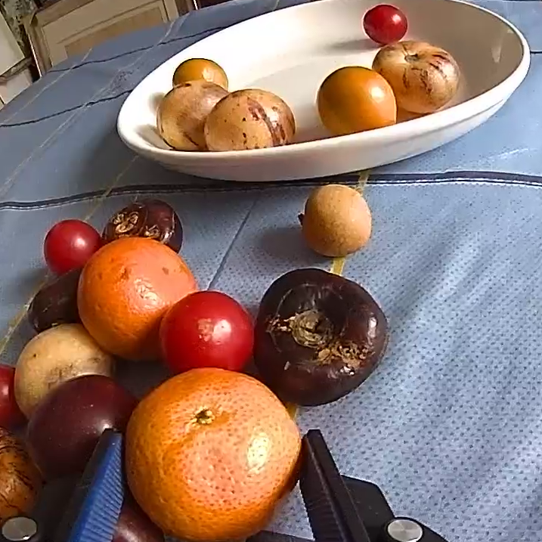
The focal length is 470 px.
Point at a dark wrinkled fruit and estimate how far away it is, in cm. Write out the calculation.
Location: (323, 332)
Endpoints: (294, 402), (340, 276)
Size in pixels = √((340 - 294)² + (402 - 276)²) = 134 px
Actual size ≈ 4.3 cm
Depth = focal length · actual size / size in pixels = 470 · 4.3 / 134 = 15.1 cm
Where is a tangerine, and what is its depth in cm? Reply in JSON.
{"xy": [213, 441], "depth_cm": 10.6}
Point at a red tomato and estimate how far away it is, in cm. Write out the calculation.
Location: (205, 329)
Endpoints: (160, 332), (252, 329)
Size in pixels = √((252 - 160)² + (332 - 329)²) = 92 px
Actual size ≈ 2.8 cm
Depth = focal length · actual size / size in pixels = 470 · 2.8 / 92 = 14.3 cm
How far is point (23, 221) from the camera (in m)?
0.310
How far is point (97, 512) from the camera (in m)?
0.088
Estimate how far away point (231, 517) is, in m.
0.104
